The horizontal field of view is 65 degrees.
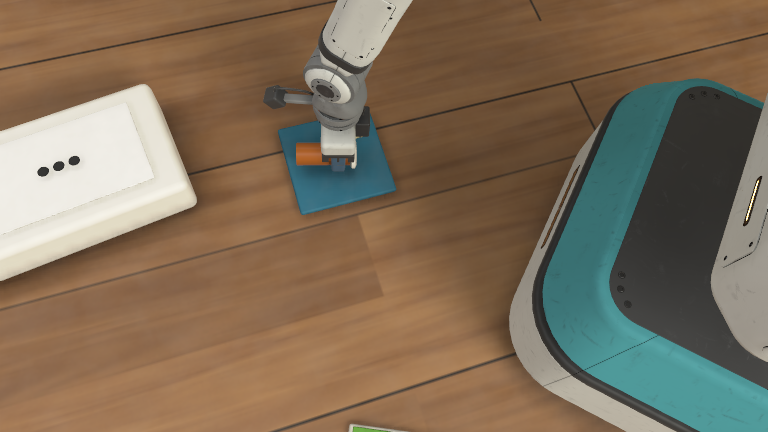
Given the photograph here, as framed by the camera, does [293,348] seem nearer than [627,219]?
No

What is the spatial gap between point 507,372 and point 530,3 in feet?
2.281

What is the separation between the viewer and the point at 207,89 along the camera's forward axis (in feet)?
3.408

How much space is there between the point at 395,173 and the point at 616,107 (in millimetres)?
352

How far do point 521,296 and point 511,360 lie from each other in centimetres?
13.4

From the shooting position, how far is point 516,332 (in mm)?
824

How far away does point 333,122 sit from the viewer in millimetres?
810

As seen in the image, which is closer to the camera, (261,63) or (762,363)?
(762,363)

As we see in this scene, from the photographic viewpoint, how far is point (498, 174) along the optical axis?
101.4 cm

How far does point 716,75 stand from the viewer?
1.121 meters

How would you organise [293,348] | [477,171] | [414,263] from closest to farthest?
[293,348] < [414,263] < [477,171]

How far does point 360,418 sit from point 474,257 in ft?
0.981

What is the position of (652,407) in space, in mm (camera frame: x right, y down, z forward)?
(309, 220, 698)

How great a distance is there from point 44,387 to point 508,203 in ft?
2.423

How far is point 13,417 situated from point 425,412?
56.4cm

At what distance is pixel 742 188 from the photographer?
52.4cm

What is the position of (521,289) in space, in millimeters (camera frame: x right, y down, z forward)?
(189, 101, 836)

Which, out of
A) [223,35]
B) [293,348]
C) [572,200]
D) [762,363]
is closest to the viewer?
[762,363]

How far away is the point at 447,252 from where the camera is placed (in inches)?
37.62

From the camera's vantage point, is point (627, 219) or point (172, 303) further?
point (172, 303)

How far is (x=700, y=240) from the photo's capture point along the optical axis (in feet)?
2.274

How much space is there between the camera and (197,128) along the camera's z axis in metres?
1.009

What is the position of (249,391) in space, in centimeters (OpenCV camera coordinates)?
(-19.0, 24.8, 85.7)
